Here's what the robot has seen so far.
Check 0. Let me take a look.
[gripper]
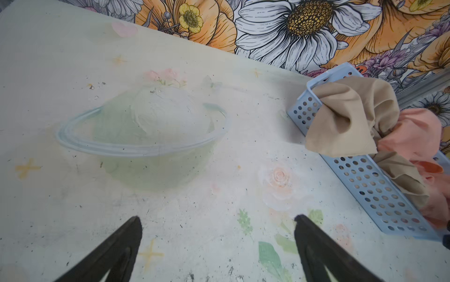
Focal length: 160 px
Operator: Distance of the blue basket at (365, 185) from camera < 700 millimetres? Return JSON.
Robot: {"result": true}
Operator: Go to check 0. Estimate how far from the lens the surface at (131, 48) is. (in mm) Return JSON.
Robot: {"result_mm": 338}
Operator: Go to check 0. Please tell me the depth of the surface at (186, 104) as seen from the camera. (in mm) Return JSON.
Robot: {"result_mm": 318}
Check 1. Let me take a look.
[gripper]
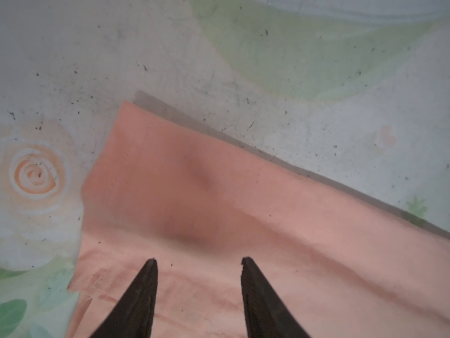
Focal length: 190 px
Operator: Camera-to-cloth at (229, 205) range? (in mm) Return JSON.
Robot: {"result_mm": 137}
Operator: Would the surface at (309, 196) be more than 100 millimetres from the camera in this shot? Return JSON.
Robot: {"result": true}
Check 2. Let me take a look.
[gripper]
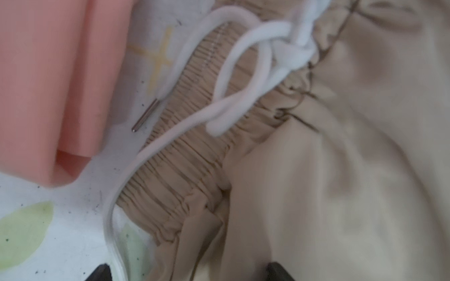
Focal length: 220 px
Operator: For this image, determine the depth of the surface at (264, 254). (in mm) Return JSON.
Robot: {"result_mm": 103}
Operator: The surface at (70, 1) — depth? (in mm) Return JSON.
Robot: {"result_mm": 68}
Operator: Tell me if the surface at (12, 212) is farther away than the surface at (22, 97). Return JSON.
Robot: {"result": true}
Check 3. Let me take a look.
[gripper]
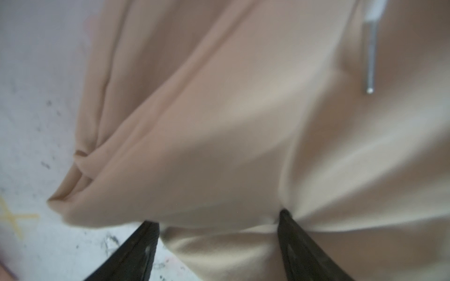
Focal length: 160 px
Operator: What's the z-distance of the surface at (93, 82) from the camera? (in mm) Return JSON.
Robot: {"result_mm": 72}
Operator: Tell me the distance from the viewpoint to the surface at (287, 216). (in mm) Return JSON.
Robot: {"result_mm": 89}
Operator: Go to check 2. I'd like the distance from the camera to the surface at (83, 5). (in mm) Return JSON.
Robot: {"result_mm": 71}
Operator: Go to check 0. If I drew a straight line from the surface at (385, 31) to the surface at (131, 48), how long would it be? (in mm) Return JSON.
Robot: {"result_mm": 639}
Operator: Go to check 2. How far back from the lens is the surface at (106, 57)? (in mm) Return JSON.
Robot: {"result_mm": 80}
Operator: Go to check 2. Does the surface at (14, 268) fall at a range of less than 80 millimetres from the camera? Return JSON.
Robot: {"result": false}
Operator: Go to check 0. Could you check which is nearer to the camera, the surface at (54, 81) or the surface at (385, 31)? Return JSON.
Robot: {"result": "surface at (54, 81)"}
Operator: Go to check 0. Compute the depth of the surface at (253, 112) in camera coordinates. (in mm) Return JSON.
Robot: {"result_mm": 367}
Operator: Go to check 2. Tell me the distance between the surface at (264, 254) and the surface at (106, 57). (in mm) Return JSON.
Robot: {"result_mm": 101}
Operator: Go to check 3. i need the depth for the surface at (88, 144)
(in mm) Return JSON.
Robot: {"result_mm": 82}
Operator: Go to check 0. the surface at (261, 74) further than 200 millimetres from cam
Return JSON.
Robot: {"result": true}
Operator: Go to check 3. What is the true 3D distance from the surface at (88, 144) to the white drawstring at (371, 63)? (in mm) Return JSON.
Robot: {"result_mm": 132}
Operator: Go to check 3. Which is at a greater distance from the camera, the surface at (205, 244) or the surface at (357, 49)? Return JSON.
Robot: {"result": "surface at (205, 244)"}
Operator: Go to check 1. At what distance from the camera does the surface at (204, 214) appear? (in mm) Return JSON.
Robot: {"result_mm": 135}
